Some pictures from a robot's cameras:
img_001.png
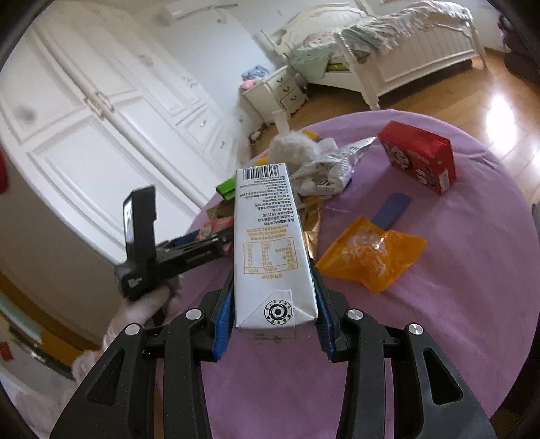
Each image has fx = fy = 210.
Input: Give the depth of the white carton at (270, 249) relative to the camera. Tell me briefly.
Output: Close to 0.1 m.
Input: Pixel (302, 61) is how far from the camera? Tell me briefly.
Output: 2.1 m or so.
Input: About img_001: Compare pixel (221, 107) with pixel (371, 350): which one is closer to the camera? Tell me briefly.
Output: Going with pixel (371, 350).
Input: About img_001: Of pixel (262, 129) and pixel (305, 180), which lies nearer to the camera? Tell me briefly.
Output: It's pixel (305, 180).
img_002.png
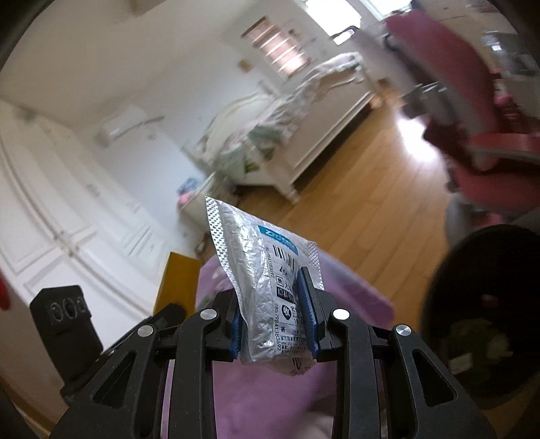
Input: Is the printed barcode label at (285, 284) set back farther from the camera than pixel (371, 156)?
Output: No.
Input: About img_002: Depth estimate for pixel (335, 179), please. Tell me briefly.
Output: Approximately 1.7 m.
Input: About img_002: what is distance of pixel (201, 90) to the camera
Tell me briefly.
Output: The camera is 3.1 m from pixel (201, 90).
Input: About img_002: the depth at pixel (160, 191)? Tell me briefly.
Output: Close to 2.7 m.
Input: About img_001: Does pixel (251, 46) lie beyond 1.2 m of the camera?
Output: Yes.
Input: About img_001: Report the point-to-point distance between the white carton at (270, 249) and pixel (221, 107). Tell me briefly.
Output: ~2.7 m
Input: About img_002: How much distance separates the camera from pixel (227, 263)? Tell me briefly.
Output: Around 0.1 m.
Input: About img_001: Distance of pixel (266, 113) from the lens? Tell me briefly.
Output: Approximately 2.5 m.
